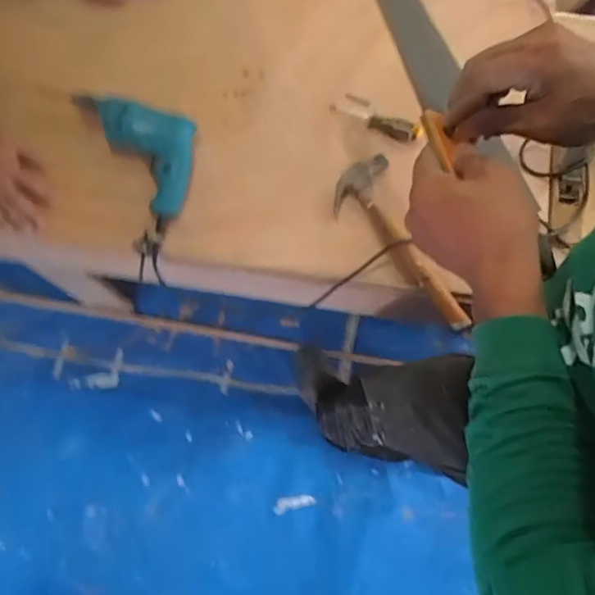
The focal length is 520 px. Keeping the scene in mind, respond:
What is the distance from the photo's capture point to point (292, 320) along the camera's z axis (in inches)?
59.43

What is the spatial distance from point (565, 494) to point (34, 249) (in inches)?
36.40

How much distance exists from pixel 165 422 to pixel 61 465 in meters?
0.293

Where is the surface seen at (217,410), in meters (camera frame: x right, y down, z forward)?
(-0.216, 0.304, 1.404)

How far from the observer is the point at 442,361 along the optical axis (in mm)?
663

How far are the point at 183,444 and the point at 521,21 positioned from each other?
48.61 inches

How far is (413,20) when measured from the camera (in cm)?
162.5

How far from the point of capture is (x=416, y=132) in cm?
88.8

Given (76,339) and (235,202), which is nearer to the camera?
(235,202)

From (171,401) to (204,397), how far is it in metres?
0.089

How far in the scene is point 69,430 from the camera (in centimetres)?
140.7

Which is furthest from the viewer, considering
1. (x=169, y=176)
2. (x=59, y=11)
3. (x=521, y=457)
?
(x=59, y=11)

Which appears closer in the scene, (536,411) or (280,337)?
(536,411)

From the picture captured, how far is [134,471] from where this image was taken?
137.7 cm

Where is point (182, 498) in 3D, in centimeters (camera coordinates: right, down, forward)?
(-29.7, 51.9, 134.3)

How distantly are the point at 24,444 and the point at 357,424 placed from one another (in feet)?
3.190

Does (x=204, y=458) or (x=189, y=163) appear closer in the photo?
(x=189, y=163)

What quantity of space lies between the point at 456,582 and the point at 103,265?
111.1cm

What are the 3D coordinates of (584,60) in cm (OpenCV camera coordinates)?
(20.7, -17.1, 37.5)

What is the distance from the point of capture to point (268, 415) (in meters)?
1.377

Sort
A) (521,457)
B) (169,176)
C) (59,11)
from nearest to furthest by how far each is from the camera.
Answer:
(521,457) < (169,176) < (59,11)

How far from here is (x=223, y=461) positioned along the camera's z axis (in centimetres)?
134.3

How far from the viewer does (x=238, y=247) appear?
0.879 meters
